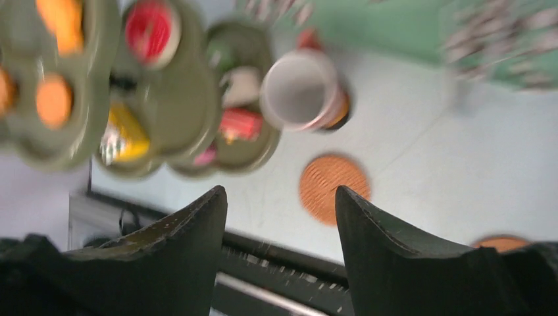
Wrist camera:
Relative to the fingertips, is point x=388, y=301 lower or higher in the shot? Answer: Lower
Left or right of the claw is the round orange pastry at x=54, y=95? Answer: Left
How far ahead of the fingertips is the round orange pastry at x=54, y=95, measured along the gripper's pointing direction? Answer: 0.110 m
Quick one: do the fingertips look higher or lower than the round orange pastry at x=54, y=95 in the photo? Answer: Lower
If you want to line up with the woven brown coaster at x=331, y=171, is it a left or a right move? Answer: Right
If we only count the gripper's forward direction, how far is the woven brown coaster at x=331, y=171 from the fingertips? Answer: 0.154 m
